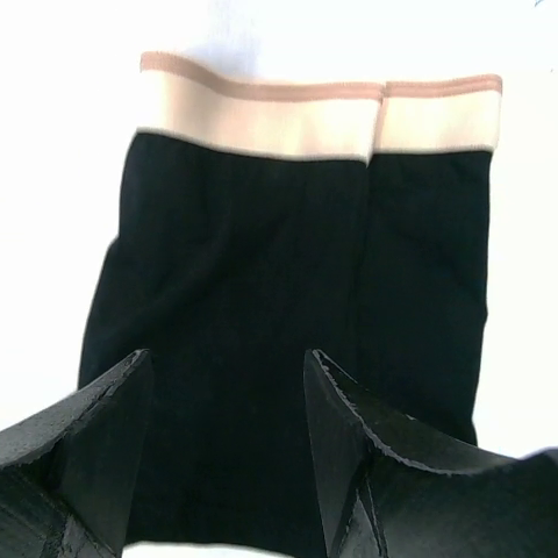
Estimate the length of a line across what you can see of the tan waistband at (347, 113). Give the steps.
True size ≈ 15.7 cm
Edges: (140, 99), (498, 124)
Size in pixels = √((498 - 140)² + (124 - 99)²) = 359 px
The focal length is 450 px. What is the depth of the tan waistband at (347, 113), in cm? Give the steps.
Depth = focal length · true size / size in pixels = 450 · 15.7 / 359 = 19.7 cm
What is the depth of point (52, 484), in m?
0.07
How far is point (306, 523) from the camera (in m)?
0.21
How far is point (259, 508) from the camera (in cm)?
21.5
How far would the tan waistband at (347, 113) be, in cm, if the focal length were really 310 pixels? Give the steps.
Depth = focal length · true size / size in pixels = 310 · 15.7 / 359 = 13.6 cm
